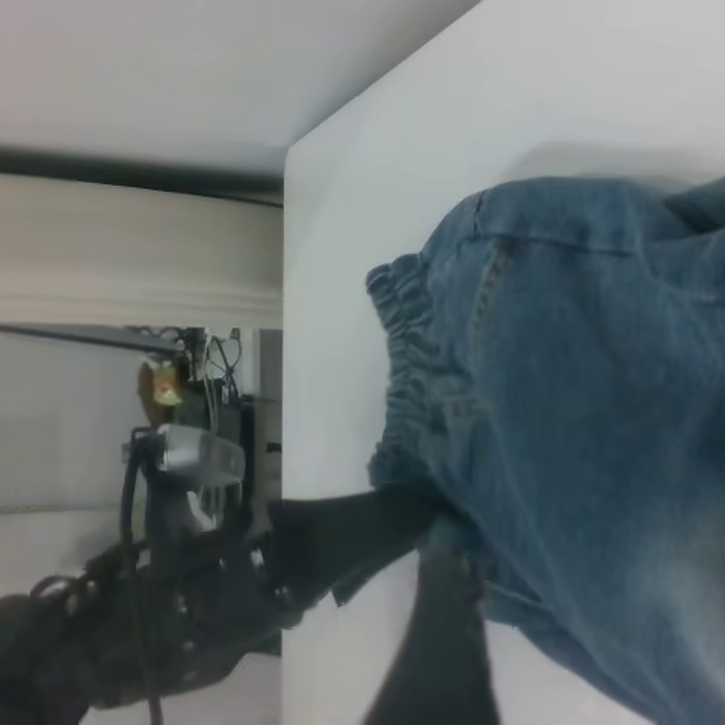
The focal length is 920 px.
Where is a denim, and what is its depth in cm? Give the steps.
Pixel: (621, 355)
Endpoints: (609, 180), (609, 694)
Size in pixels = 694 - 180 = 514 px
Actual size ≈ 20.6 cm
Depth = focal length · actual size / size in pixels = 920 · 20.6 / 514 = 36.9 cm
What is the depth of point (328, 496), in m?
0.800
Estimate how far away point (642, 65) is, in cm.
36.1
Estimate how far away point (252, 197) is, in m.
1.139
